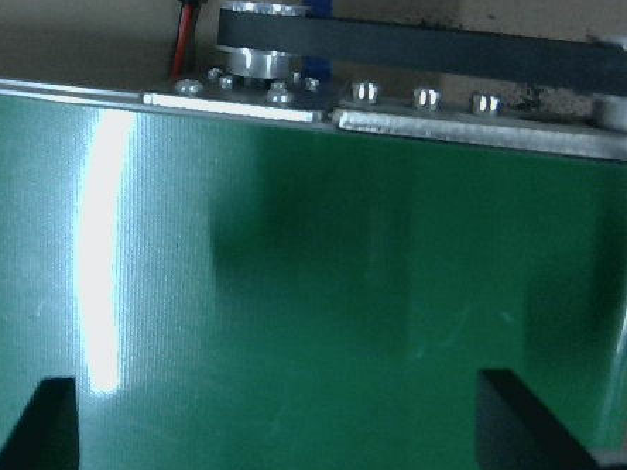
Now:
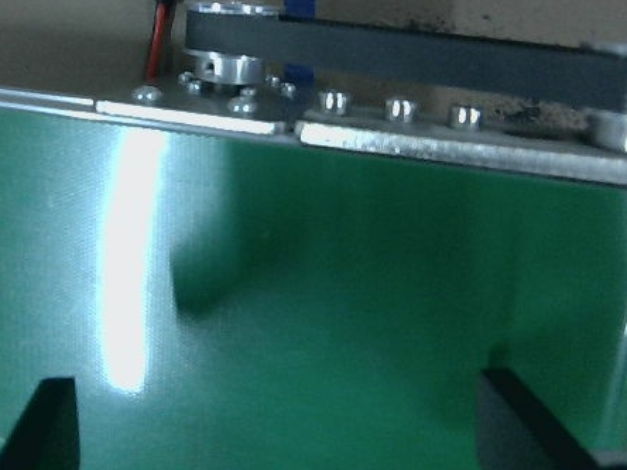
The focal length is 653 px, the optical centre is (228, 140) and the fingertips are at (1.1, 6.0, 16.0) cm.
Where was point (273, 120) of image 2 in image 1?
[311, 109]
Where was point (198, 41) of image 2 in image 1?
[231, 38]
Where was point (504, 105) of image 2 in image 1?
[511, 95]
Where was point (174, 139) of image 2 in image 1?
[214, 127]
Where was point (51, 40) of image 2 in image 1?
[75, 39]
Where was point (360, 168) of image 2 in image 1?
[390, 151]
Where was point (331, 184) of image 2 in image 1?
[361, 165]
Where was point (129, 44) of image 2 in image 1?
[153, 43]
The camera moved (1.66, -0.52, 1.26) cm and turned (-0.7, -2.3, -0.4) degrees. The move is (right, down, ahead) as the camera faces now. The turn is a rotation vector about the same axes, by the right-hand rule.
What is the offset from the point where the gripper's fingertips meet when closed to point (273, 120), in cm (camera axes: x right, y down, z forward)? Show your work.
Match in image 1: (311, 109)
Lens distortion: small
With the camera's turn undone = (311, 109) rotated by (0.7, 2.3, 0.4) degrees = (338, 101)
Disparity in x = 338 - 273 = 65 px
Pixels from centre = 338 - 228 = 110 px
Depth = (focal length × move right - pixels from centre × move ahead) / disparity = (653 × 1.66 - 110 × 1.26) / 65 = (1083.98 - 138.6) / 65 = 945.38 / 65 = 14.5 cm
Right of the camera = (x - centre x) × depth / focal length = (273 - 228) × 14.5 / 653 = 1.0 cm
Down from the camera = (y - centre y) × depth / focal length = (120 - 140) × 14.5 / 653 = -0.4 cm
Offset = (right, down, depth) - fingertips = (1.0, -0.4, 14.5) - (1.1, 6.0, 16.0) = (-0.1, -6.4, -1.5) cm
Between the fingers? no
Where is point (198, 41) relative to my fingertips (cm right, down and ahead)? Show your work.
Match in image 1: (231, 38)
Lens distortion: small
With the camera's turn undone = (231, 38) rotated by (0.7, 2.3, 0.4) degrees = (258, 30)
Disparity in x = 258 - 198 = 60 px
Pixels from centre = 258 - 228 = 30 px
Depth = (focal length × move right - pixels from centre × move ahead) / disparity = (653 × 1.66 - 30 × 1.26) / 60 = (1083.98 - 37.8) / 60 = 1046.18 / 60 = 17.4 cm
Right of the camera = (x - centre x) × depth / focal length = (198 - 228) × 17.4 / 653 = -0.8 cm
Down from the camera = (y - centre y) × depth / focal length = (41 - 140) × 17.4 / 653 = -2.6 cm
Offset = (right, down, depth) - fingertips = (-0.8, -2.6, 17.4) - (1.1, 6.0, 16.0) = (-1.9, -8.6, 1.4) cm
Between the fingers? no
